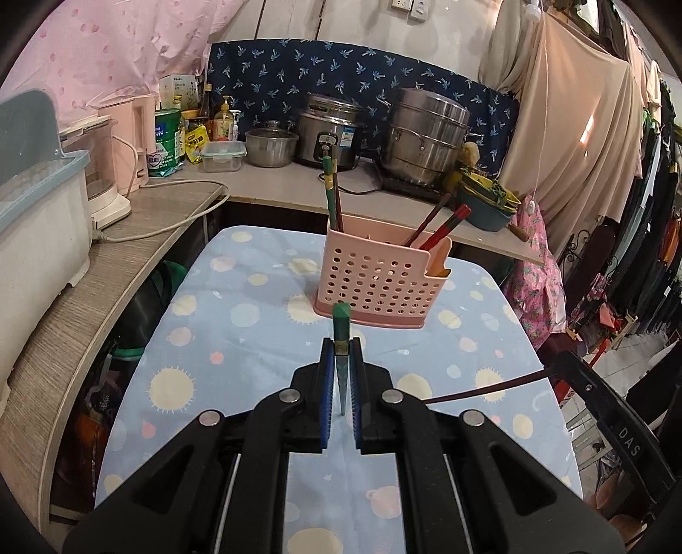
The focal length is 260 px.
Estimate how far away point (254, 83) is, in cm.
87.6
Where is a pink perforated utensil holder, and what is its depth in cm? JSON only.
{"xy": [384, 283], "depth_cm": 36.0}
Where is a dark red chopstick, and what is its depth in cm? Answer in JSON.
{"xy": [463, 212], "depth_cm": 30.2}
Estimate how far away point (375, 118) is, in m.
0.992
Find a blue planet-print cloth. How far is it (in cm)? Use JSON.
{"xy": [240, 324], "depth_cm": 35.7}
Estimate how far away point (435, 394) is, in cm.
32.1
